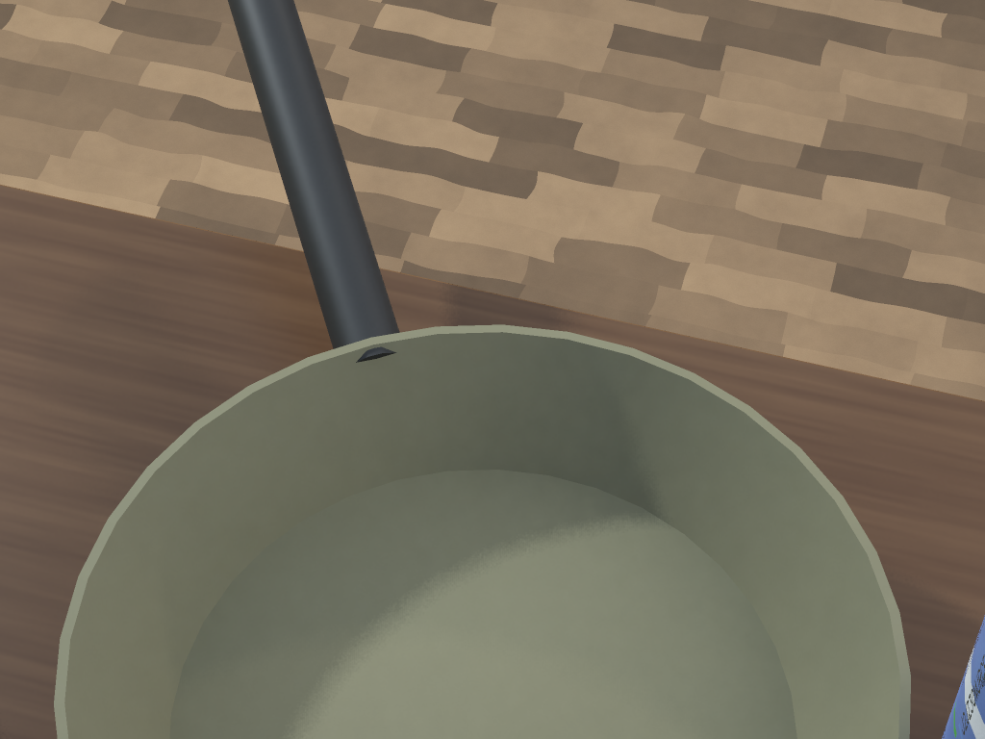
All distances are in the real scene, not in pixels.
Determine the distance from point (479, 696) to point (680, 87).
1.26 meters

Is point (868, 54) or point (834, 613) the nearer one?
point (834, 613)

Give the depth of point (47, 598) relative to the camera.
0.68 meters

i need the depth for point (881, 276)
1.73 meters

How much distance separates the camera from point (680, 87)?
1.86 meters

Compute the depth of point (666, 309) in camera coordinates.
1.71 meters

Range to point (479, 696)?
0.66 meters

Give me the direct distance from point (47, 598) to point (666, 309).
1.07 meters

